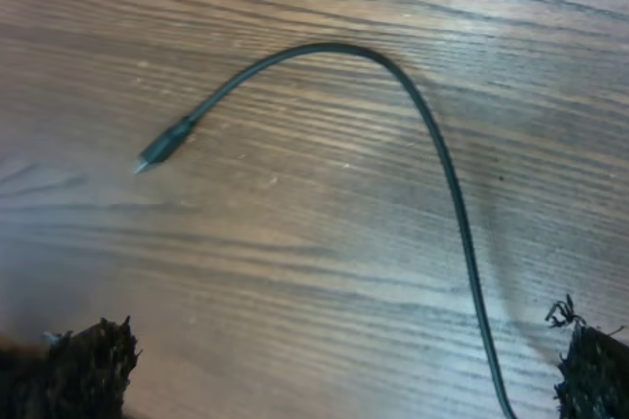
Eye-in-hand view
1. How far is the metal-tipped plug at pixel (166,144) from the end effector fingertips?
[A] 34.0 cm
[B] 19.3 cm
B
